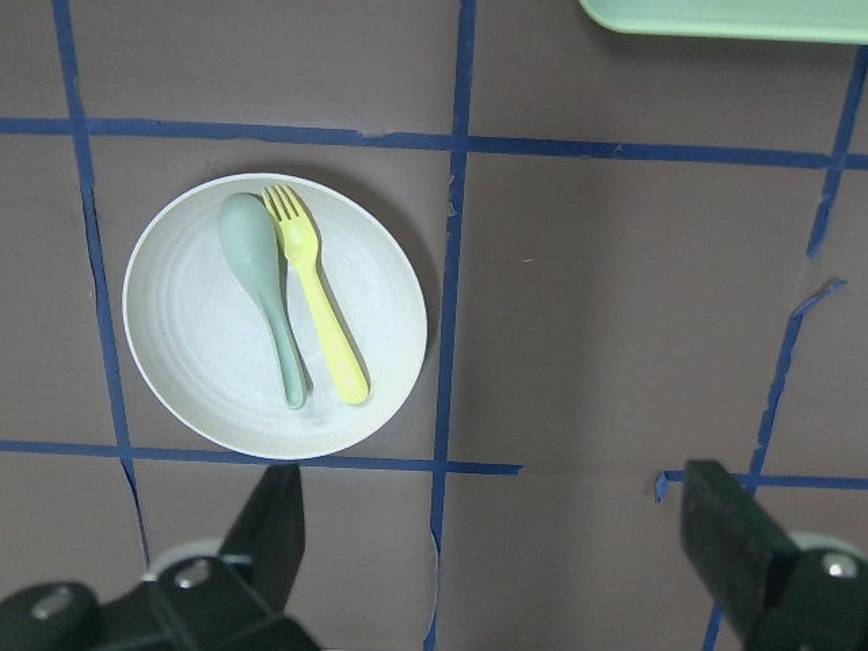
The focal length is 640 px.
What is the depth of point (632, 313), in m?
0.438
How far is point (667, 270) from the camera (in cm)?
42.7
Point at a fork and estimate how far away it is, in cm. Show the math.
Position in the image: (300, 240)
Edges: (278, 184), (360, 403)
Size in the image = √((360 - 278)² + (403 - 184)²) = 234 px
True size ≈ 15.9 cm
Depth = focal length · true size / size in the image = 640 · 15.9 / 234 = 43.5 cm
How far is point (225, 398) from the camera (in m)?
0.458
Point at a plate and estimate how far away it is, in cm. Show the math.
Position in the image: (197, 335)
Edges: (165, 207), (382, 424)
Size in the image = √((382 - 165)² + (424 - 207)²) = 307 px
True size ≈ 20.0 cm
Depth = focal length · true size / size in the image = 640 · 20.0 / 307 = 41.7 cm
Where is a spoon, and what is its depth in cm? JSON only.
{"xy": [248, 238], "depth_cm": 40.0}
